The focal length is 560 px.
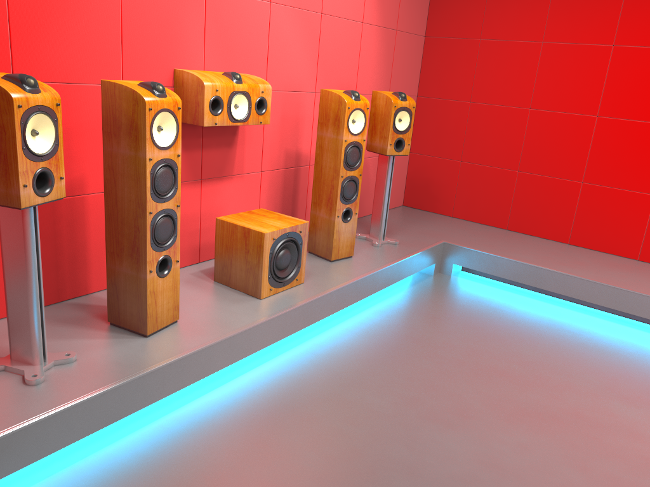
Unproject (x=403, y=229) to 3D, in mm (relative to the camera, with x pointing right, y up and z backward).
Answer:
(623, 114, -4475)

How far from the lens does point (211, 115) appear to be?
2.82 metres

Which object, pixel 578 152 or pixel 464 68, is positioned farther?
pixel 464 68

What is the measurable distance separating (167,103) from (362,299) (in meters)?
1.92

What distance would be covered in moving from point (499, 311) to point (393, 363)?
1.12 meters

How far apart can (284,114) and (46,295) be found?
180cm

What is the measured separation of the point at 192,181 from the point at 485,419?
6.37 feet

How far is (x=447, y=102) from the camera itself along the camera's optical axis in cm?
484

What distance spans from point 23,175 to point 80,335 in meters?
0.84

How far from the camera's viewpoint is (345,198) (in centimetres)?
347

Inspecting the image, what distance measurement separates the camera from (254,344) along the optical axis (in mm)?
2637

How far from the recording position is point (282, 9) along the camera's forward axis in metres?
3.37

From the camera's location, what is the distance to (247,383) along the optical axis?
258 centimetres

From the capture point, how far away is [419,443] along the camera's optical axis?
227 centimetres

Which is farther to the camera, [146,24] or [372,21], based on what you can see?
[372,21]

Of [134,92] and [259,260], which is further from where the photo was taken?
[259,260]

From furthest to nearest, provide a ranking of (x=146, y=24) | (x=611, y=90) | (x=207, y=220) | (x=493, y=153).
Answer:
(x=493, y=153) > (x=611, y=90) > (x=207, y=220) > (x=146, y=24)

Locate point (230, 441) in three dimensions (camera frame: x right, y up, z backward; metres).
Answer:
(-0.37, -0.77, -2.18)

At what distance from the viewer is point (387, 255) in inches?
149

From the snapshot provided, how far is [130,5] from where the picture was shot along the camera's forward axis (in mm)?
2573

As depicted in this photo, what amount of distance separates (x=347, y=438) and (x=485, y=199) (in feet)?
10.1

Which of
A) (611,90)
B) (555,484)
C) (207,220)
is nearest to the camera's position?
(555,484)

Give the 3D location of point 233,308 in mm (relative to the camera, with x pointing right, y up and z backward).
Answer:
(-449, -319, -2758)
